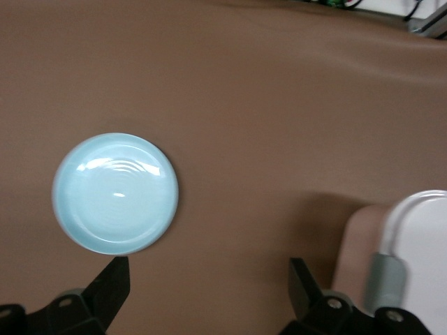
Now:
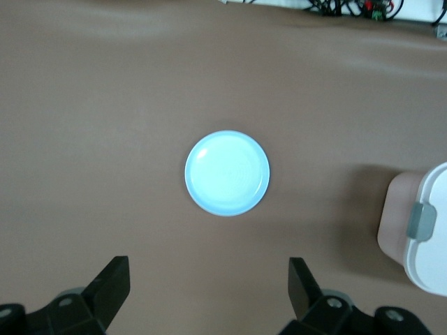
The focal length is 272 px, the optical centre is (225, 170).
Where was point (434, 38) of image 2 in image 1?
[406, 32]
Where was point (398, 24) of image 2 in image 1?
[361, 14]
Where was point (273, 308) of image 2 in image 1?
out of view
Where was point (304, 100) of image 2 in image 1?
[234, 98]
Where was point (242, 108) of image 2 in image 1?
[148, 104]
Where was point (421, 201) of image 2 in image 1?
[386, 250]
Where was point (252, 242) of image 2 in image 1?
[149, 297]
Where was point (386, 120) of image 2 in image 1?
[345, 132]
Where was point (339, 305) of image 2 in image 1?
on the gripper
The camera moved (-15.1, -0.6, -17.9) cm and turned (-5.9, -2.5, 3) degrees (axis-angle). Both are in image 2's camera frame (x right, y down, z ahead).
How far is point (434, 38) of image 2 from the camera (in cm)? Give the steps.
Match in image 1: (406, 32)
Lens distortion: small
With the camera's turn undone = (406, 32) rotated by (5.9, 2.5, -3) degrees = (427, -21)
Shift in y = -21 - 38 = -59 px
Pixels from centre = -21 - 170 = -191 px
Depth = (focal length · move down - pixels from centre · move ahead) / shift = (272 · (-0.6) - (-191) · (-17.9)) / (-59) = (-163.2 - 3418.9) / (-59) = -3582.1 / (-59) = 60.7 cm
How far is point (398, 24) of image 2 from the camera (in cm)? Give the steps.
Match in image 1: (361, 14)
Lens distortion: small
With the camera's turn undone = (361, 14) rotated by (5.9, 2.5, -3) degrees = (377, -38)
Shift in y = -38 - 24 = -62 px
Pixels from centre = -38 - 170 = -208 px
Depth = (focal length · move down - pixels from centre · move ahead) / shift = (272 · (-0.6) - (-208) · (-17.9)) / (-62) = (-163.2 - 3723.2) / (-62) = -3886.4 / (-62) = 62.7 cm
